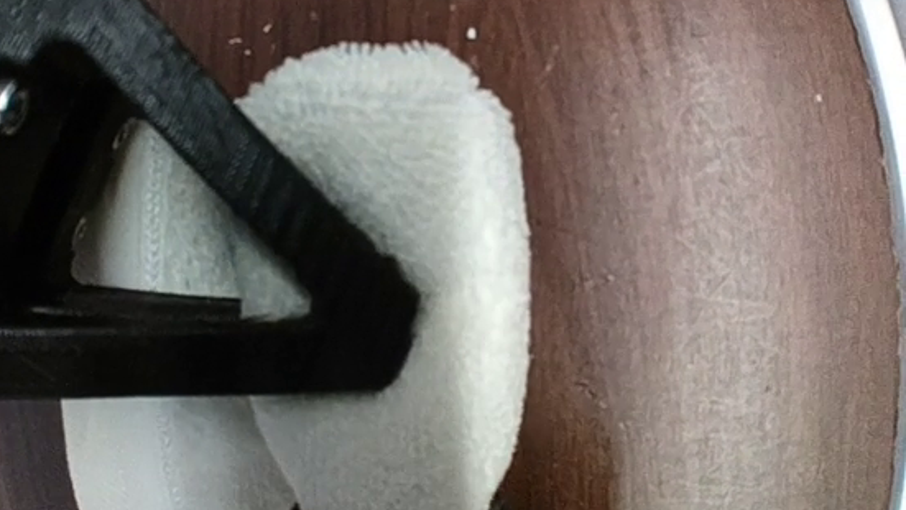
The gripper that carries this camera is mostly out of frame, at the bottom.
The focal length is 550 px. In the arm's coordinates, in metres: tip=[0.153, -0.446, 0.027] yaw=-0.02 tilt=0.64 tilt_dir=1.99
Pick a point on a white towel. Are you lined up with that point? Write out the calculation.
White towel: pixel (392, 127)
Spot straight below the gripper: (399, 506)
Error right in the picture: about 0.006 m
Error up in the picture: about 0.063 m
Picture right, in the arm's axes = (cos(yaw), sin(yaw)) = (cos(-0.02), sin(-0.02)) = (1.000, -0.020)
Picture up, in the arm's axes = (-sin(yaw), cos(yaw)) = (0.020, 1.000)
Move = error right * picture right + error up * picture up = 0.006 * (1.000, -0.020) + 0.063 * (0.020, 1.000) = (0.007, 0.063) m
New position = tip + move = (0.153, -0.446) + (0.007, 0.063) = (0.160, -0.383) m
Distance to move = sqrt(0.007^2 + 0.063^2) = 0.063 m
Lined up (within 0.02 m)? 0.063 >= 0.02, so no
